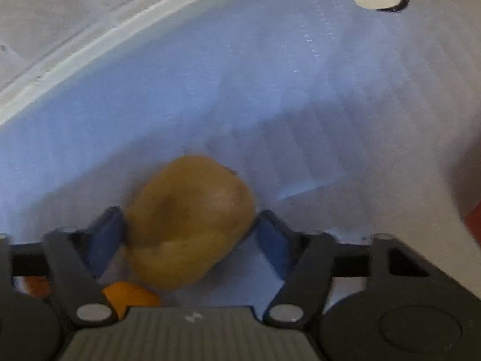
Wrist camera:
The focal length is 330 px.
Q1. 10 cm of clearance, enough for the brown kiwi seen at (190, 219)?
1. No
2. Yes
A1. 2

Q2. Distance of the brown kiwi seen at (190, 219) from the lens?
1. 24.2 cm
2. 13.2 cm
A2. 2

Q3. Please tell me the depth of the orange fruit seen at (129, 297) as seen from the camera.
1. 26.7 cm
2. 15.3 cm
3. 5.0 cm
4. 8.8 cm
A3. 2

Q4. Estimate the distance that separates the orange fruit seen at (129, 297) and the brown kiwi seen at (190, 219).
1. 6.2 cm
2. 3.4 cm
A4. 1

